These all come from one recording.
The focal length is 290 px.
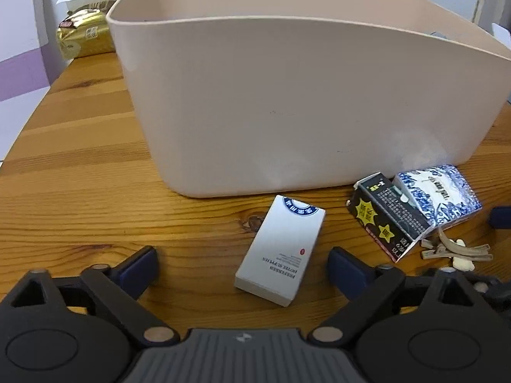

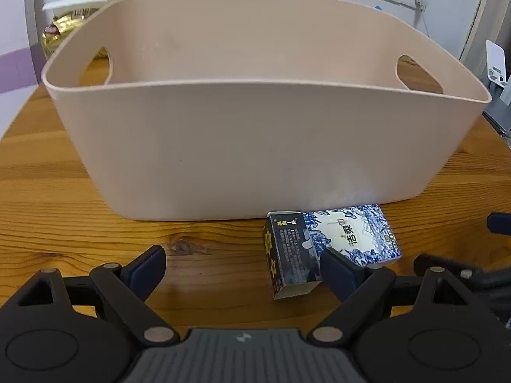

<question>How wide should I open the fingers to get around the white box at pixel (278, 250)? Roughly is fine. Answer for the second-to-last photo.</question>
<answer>I'd estimate 3 cm.</answer>
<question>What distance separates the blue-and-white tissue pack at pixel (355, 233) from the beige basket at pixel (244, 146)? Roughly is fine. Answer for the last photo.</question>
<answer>Approximately 10 cm.</answer>
